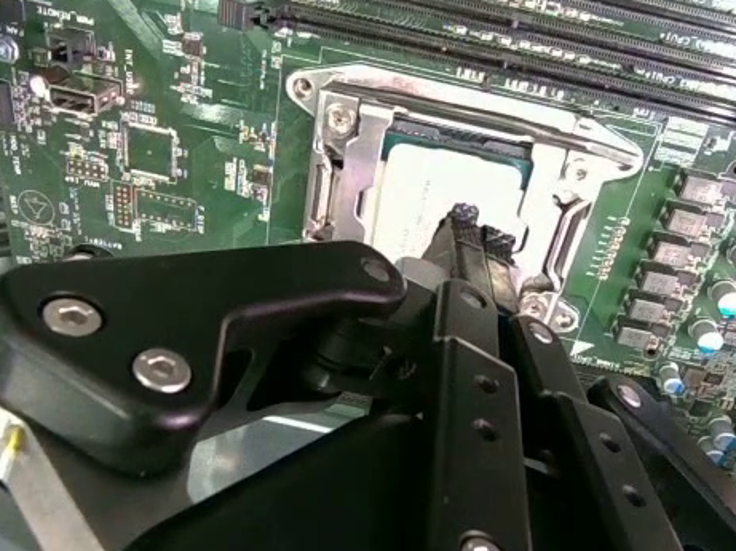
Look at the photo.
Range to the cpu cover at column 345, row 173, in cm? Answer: Roughly 18.6 cm
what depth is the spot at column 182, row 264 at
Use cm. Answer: Roughly 9.2 cm
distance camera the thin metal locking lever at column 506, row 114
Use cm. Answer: Roughly 17.5 cm
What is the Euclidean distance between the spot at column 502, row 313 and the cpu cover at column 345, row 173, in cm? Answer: Roughly 7.9 cm
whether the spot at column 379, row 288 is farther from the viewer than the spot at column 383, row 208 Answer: No
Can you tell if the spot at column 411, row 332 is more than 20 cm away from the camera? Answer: No
